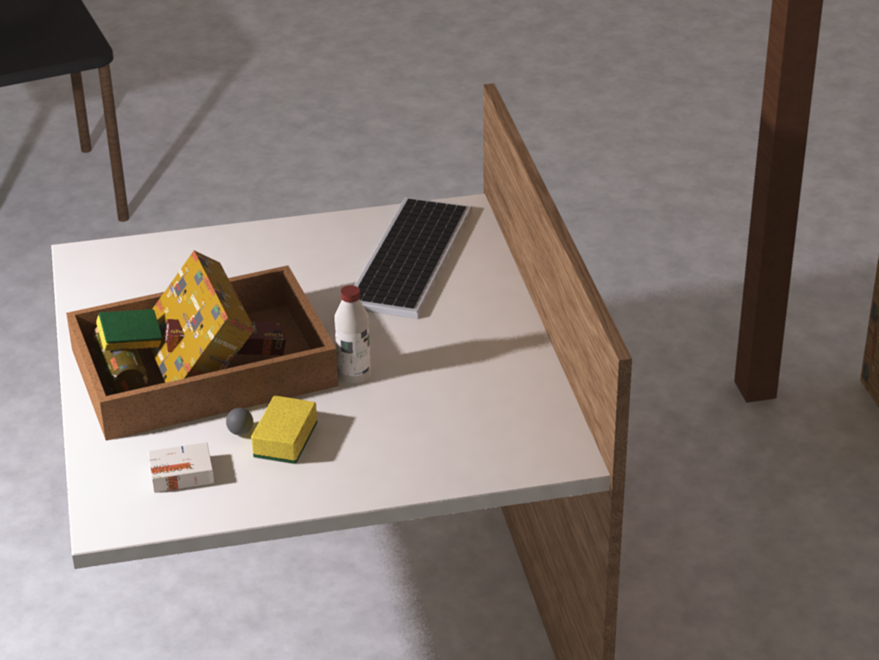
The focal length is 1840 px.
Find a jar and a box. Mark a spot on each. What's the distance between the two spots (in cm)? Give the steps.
Jar: pixel (121, 367), depth ~ 290.1 cm
Box: pixel (181, 467), depth ~ 275.1 cm
Gap in the image plane ~ 18.7 cm
Depth gap = 290.1 - 275.1 = 15.0 cm
Distance = sqrt(gap in the image plane**2 + depth gap**2) = sqrt(18.7**2 + 15.0**2) = 24.0 cm
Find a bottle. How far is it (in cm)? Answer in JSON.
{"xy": [352, 337], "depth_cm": 291.1}
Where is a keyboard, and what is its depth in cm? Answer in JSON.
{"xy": [411, 257], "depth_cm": 323.9}
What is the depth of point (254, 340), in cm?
295.1
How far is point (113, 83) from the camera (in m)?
5.212
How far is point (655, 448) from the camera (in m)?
3.840
